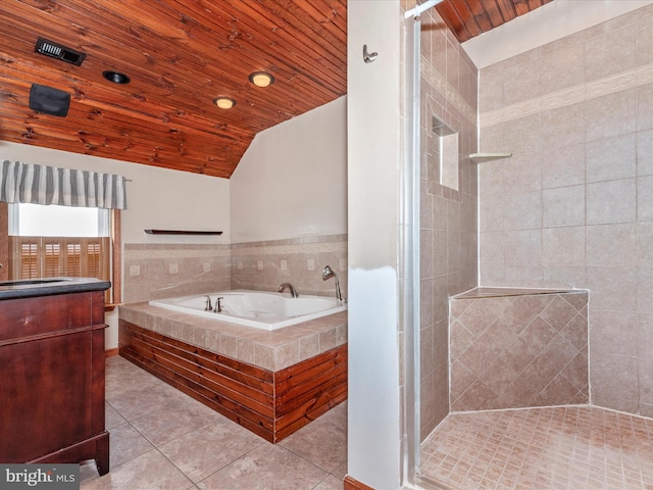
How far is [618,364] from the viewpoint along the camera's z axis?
6.88ft

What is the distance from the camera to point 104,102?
9.43 feet

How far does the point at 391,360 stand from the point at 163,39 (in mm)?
2464

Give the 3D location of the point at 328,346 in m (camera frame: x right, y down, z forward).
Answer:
(0.01, 0.68, 2.22)

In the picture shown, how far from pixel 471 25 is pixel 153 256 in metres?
3.69

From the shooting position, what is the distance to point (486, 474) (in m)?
1.54

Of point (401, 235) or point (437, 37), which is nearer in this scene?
point (401, 235)

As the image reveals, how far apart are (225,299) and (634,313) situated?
3509 millimetres

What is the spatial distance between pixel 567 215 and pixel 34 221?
14.4ft

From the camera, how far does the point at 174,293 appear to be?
394 cm

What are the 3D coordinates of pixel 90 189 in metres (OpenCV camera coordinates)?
(-2.31, -0.54, 3.27)

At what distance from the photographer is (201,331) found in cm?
235

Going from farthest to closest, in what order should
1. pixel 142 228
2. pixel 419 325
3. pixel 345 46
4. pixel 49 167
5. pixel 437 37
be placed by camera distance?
pixel 142 228 → pixel 49 167 → pixel 345 46 → pixel 437 37 → pixel 419 325

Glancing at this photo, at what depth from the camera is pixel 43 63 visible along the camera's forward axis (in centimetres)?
238

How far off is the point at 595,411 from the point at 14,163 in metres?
4.75

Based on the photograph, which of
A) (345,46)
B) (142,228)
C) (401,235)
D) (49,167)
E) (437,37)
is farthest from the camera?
(142,228)

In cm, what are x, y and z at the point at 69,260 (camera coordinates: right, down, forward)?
(-250, 15, 325)

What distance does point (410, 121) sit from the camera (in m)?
1.37

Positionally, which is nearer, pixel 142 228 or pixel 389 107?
pixel 389 107

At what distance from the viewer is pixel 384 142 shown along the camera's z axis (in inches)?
52.9

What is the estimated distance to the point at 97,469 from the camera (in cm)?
159

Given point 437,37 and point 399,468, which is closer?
point 399,468

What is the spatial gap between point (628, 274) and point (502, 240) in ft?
2.42
